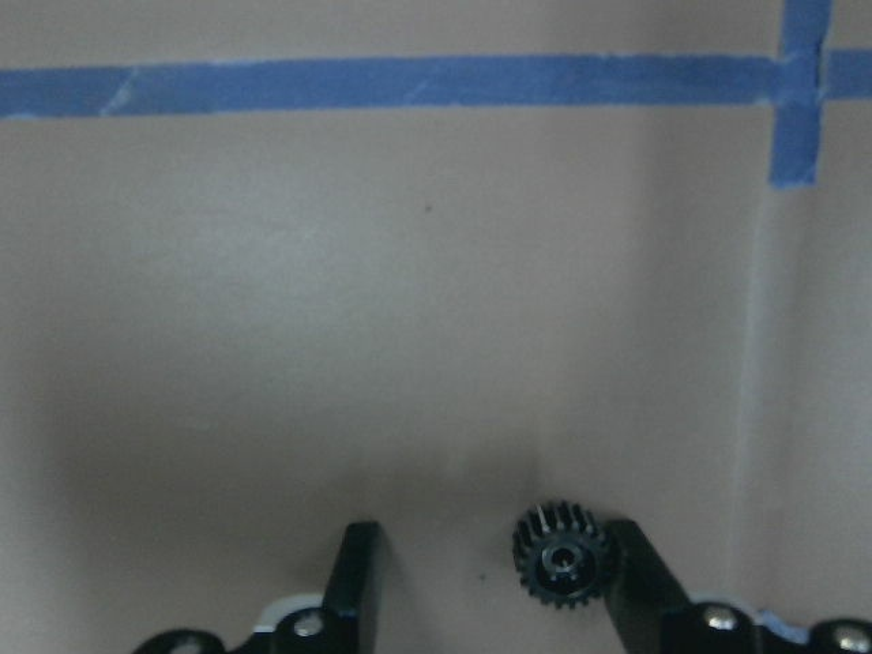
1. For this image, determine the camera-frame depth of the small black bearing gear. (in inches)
5.7
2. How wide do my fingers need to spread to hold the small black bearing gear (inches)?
0.9
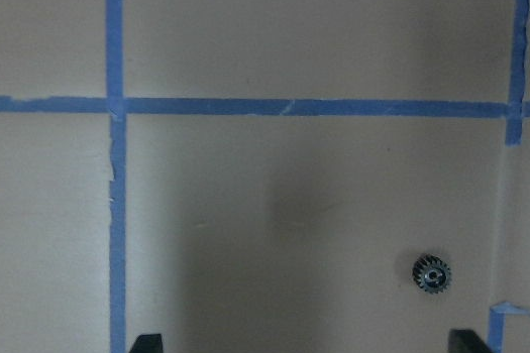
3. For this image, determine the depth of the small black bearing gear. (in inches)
11.6
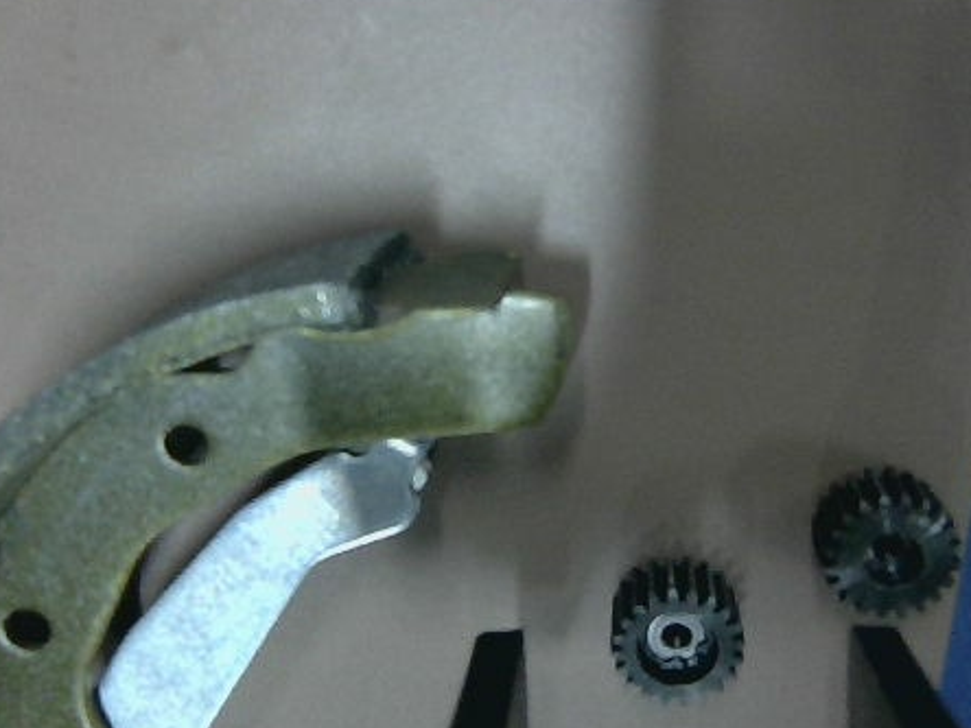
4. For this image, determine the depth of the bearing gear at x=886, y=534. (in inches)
6.3
